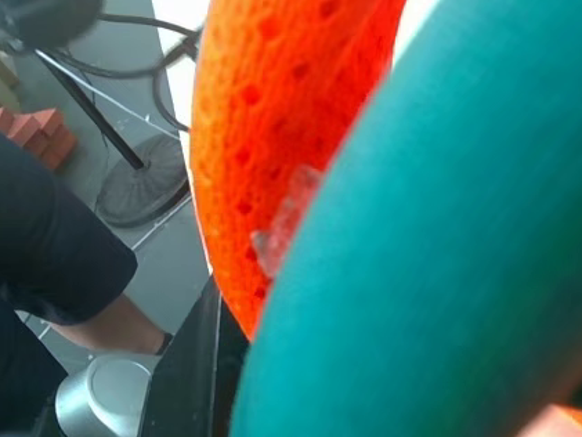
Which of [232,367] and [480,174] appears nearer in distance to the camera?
[480,174]

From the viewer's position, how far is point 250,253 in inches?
2.48

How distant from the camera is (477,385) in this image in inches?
1.97

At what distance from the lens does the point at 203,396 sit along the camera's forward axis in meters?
0.063

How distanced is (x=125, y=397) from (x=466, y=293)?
40.9 centimetres

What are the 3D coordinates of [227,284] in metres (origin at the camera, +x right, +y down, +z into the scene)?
(-0.008, 0.008, 0.065)

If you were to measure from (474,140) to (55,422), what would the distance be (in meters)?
0.444

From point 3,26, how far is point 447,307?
0.334 m

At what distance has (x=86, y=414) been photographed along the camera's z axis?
1.304 feet

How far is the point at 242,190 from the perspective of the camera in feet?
0.199

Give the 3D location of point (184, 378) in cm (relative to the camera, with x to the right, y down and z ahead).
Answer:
(-1.3, 2.0, 6.6)

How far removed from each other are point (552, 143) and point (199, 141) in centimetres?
3.5

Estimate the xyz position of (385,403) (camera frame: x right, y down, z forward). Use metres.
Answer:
(0.009, 0.017, 0.050)

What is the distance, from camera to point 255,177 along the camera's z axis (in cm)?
6.0

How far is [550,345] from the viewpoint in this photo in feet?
0.166

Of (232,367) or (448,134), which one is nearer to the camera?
(448,134)

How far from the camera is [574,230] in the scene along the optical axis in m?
0.046

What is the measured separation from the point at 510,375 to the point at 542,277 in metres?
0.010

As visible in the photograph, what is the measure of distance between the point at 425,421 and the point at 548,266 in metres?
0.018

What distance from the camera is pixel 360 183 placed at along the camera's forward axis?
4.9 centimetres
